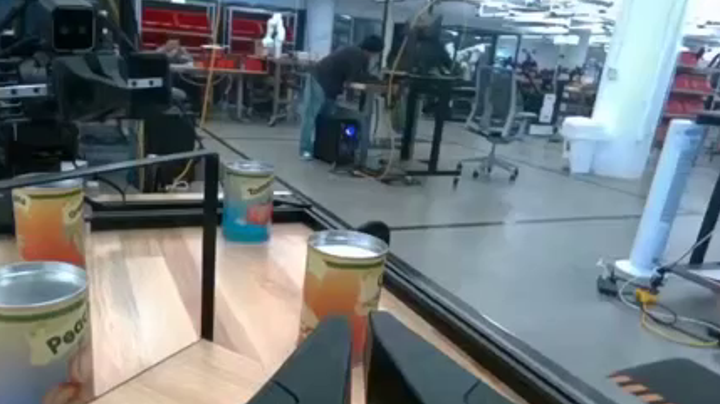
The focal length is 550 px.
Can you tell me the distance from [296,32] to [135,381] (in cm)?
563.7

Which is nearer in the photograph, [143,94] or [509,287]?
[143,94]

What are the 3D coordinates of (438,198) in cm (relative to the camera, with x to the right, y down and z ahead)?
(69.5, -2.1, 500.8)

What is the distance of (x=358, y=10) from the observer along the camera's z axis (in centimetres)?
563.5

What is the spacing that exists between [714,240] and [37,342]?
14.526ft

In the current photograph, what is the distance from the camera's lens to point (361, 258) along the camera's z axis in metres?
0.428

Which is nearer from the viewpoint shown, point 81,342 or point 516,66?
point 81,342

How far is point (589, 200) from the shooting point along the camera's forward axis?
5367mm

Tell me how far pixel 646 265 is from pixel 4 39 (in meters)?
3.797

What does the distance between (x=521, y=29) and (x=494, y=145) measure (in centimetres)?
118.7

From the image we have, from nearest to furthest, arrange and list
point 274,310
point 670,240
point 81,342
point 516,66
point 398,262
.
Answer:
point 81,342
point 274,310
point 398,262
point 670,240
point 516,66

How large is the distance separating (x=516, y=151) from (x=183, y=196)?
5704mm

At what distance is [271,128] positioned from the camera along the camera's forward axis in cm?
594.9

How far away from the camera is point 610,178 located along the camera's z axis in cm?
610.7

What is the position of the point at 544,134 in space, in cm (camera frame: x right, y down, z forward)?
(198.6, -71.5, 620.2)

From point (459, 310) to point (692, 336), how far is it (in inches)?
113.86

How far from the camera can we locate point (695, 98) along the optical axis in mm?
5796

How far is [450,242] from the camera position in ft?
12.910

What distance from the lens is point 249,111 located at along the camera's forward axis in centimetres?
571.5

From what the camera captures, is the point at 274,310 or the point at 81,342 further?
the point at 274,310

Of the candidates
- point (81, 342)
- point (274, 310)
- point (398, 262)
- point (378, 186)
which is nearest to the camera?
point (81, 342)

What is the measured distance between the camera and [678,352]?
104.95 inches

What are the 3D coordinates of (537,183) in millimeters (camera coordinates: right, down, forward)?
(1781, -174, 5725)
